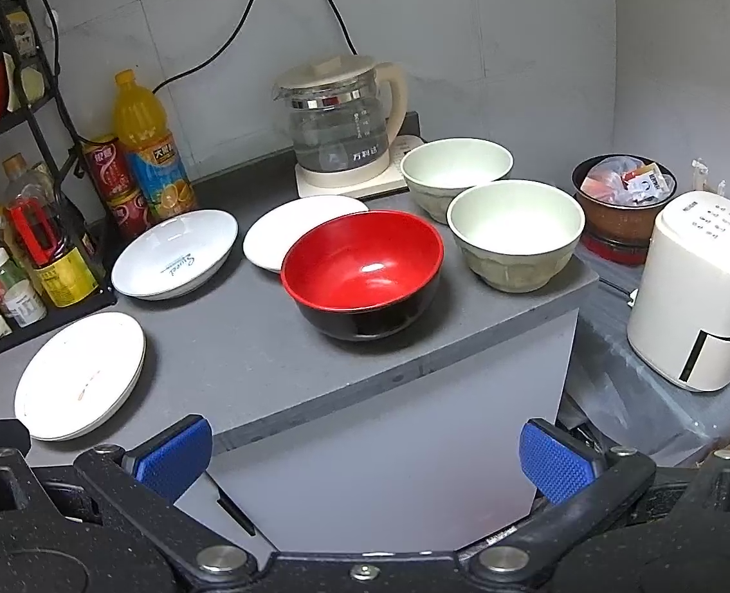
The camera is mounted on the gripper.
Need the closer of the spot at (464, 475) and the spot at (208, 414) to the camera.

The spot at (208, 414)

In this picture, how far from the camera is the spot at (491, 124), in centimeters?

92.2 cm

The spot at (462, 103) or the spot at (436, 159), which one's closer?

The spot at (436, 159)

